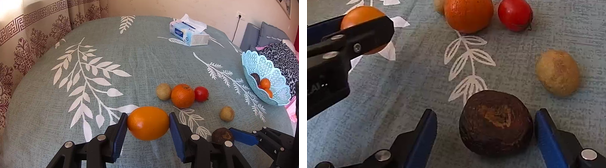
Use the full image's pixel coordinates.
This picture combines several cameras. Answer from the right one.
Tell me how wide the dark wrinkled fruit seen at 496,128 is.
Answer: 4.0 centimeters.
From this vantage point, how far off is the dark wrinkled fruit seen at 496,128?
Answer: 10.6 centimeters.
